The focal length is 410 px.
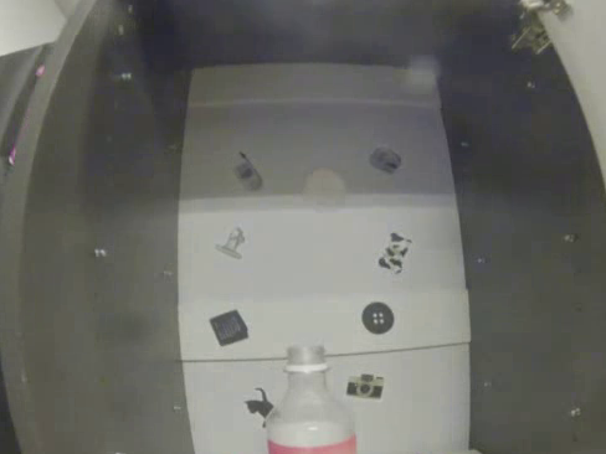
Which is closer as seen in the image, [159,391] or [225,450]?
[159,391]

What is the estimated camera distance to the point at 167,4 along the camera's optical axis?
0.384 metres

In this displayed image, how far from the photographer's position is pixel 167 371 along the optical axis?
0.393m

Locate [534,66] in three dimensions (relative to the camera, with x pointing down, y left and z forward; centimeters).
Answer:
(-18.3, -21.6, 30.6)

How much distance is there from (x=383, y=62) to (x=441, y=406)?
588 mm

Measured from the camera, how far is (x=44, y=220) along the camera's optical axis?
0.633 feet

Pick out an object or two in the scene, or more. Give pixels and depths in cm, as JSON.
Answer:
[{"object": "open dark cabinet", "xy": [96, 226], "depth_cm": 26.4}]

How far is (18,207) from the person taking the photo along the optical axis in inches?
6.77

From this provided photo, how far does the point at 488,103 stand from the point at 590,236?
0.240 m

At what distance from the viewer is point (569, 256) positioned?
0.928ft

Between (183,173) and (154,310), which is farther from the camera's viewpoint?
(183,173)

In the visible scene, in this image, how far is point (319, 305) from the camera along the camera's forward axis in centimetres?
48.3

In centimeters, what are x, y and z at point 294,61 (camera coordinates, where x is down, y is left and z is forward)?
(-30.0, 1.6, 58.2)

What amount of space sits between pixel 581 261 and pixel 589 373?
10.7 centimetres

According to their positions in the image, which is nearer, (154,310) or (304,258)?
(154,310)

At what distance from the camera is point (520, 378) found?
0.344 m

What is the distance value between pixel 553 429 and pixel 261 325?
1.177ft

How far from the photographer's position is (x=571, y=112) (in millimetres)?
263
